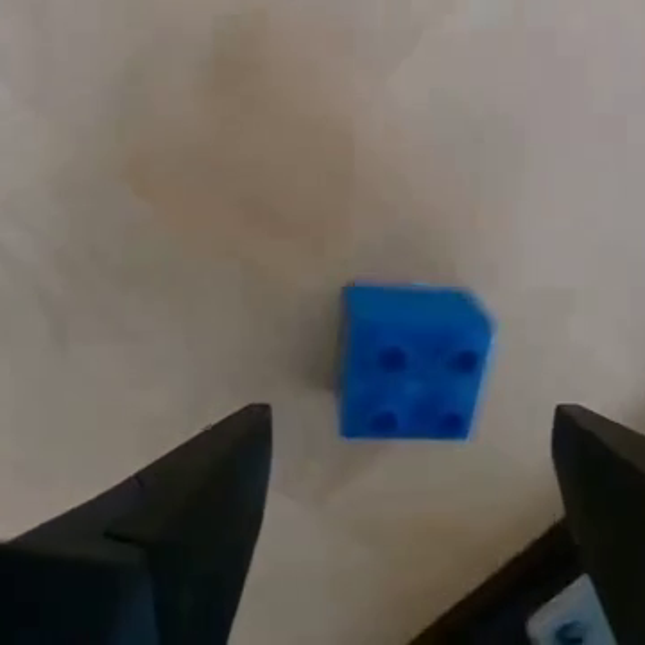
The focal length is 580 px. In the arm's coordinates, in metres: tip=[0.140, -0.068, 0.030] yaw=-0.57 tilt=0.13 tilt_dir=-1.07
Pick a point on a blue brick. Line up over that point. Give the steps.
Blue brick: at (409, 361)
Going straight down, the gripper lands at: (396, 374)
Offset right in the image: about 0.003 m
Offset up in the image: about 0.003 m
Image right, in the arm's axes = (cos(yaw), sin(yaw)) = (cos(-0.57), sin(-0.57)) = (0.842, -0.540)
Image up, in the arm's axes = (-sin(yaw), cos(yaw)) = (0.540, 0.842)
Move = offset right * image right + offset up * image up = 0.003 * (0.842, -0.540) + 0.003 * (0.540, 0.842) = (0.004, 0.001) m
New position = tip + move = (0.140, -0.068) + (0.004, 0.001) = (0.144, -0.067) m
Distance to move = sqrt(0.004^2 + 0.001^2) = 0.004 m
Lined up already (within 0.02 m)? 0.004 < 0.02, so yes
